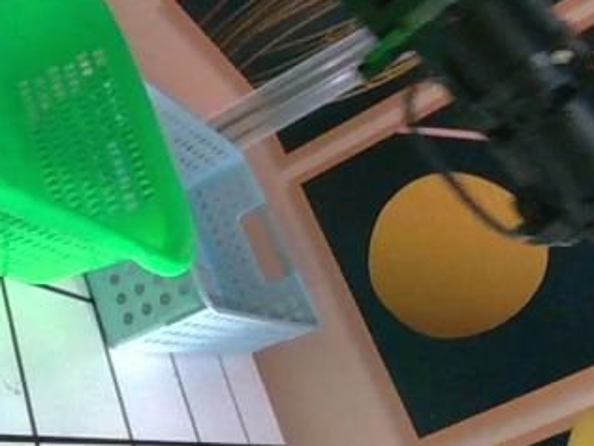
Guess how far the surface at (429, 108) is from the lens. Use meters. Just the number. 0.865
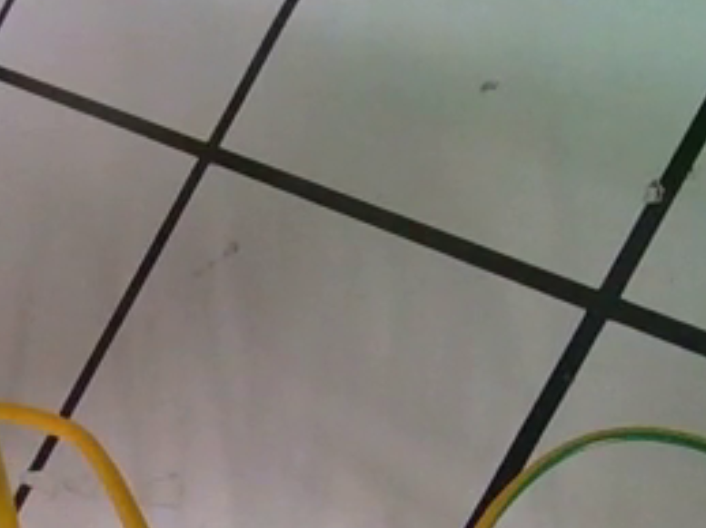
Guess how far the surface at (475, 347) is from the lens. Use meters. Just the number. 0.199
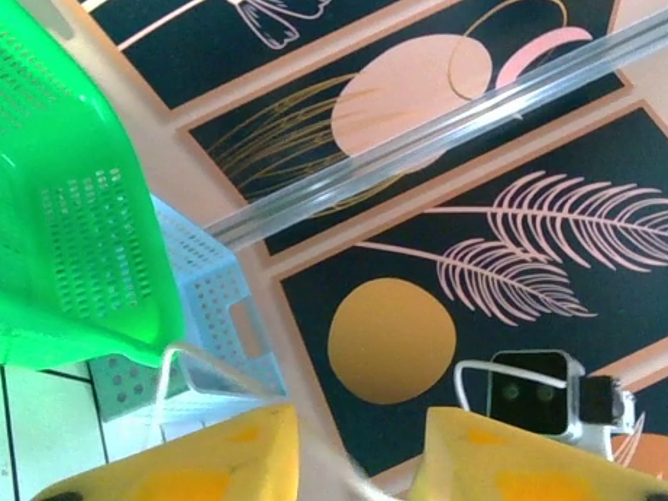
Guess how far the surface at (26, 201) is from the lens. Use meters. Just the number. 0.485
